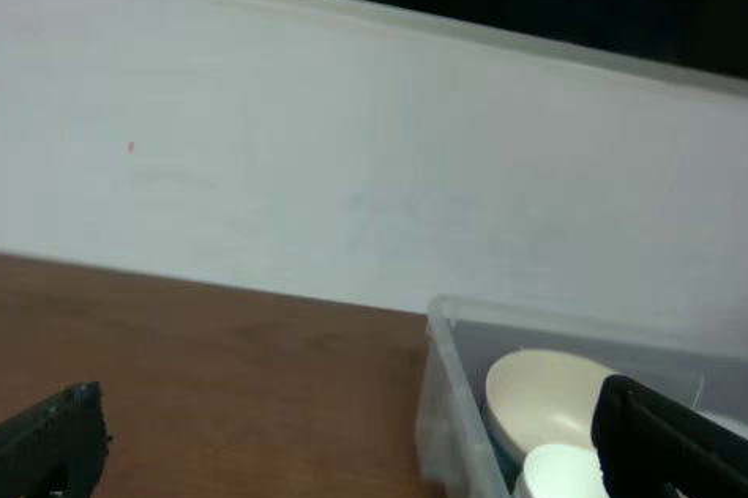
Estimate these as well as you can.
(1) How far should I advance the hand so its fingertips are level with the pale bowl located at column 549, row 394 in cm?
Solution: Roughly 28.2 centimetres
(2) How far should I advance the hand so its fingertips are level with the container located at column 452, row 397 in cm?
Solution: Roughly 19.0 centimetres
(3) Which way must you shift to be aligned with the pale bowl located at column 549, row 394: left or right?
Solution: Right
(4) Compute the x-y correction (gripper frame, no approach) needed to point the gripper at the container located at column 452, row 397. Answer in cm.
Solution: 7.7 centimetres right; 18.7 centimetres down
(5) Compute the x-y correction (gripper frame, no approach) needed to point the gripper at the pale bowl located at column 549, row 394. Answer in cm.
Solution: 19.4 centimetres right; 27.5 centimetres down
